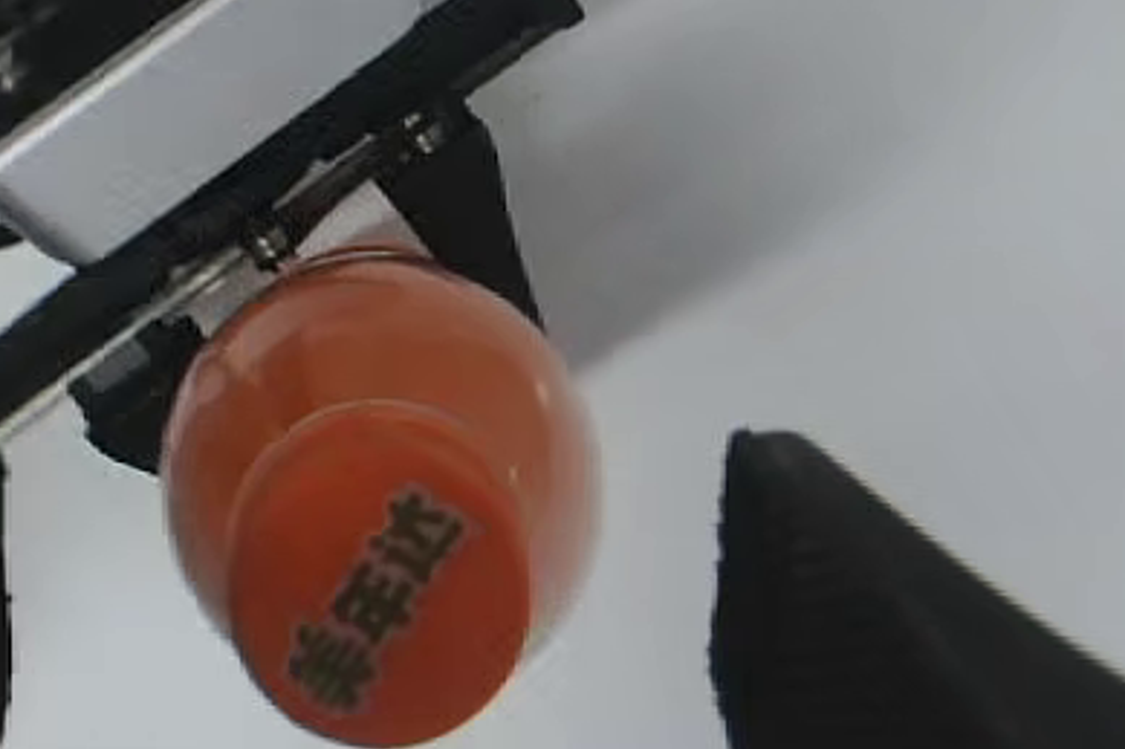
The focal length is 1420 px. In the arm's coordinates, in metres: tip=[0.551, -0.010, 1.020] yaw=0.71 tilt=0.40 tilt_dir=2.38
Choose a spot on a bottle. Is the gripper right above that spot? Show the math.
Bottle: pixel (377, 441)
Where the gripper would land: (379, 509)
Gap right in the picture ≈ 0.000 m
Gap up in the picture ≈ 0.006 m
Picture right, in the arm's axes = (cos(yaw), sin(yaw)) = (cos(0.71), sin(0.71)) = (0.758, 0.652)
Picture up, in the arm's axes = (-sin(yaw), cos(yaw)) = (-0.652, 0.758)
Move = gap right × picture right + gap up × picture up = 0.000 × (0.758, 0.652) + 0.006 × (-0.652, 0.758) = (-0.004, 0.005) m
New position = tip + move = (0.551, -0.010) + (-0.004, 0.005) = (0.547, -0.005) m
Distance to move = √((-0.004)² + 0.005²) = 0.006 m
Lined up (within 0.02 m)? 0.006 < 0.02, so yes
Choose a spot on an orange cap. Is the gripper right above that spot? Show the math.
Orange cap: pixel (377, 565)
Where the gripper would land: (379, 509)
Gap right in the picture ≈ 0.000 m
Gap up in the picture ≈ -0.005 m
Picture right, in the arm's axes = (cos(yaw), sin(yaw)) = (cos(0.71), sin(0.71)) = (0.758, 0.652)
Picture up, in the arm's axes = (-sin(yaw), cos(yaw)) = (-0.652, 0.758)
Move = gap right × picture right + gap up × picture up = 0.000 × (0.758, 0.652) + (-0.005) × (-0.652, 0.758) = (0.003, -0.004) m
New position = tip + move = (0.551, -0.010) + (0.003, -0.004) = (0.554, -0.014) m
Distance to move = √(0.003² + (-0.004)²) = 0.005 m
Lined up (within 0.02 m)? 0.005 < 0.02, so yes
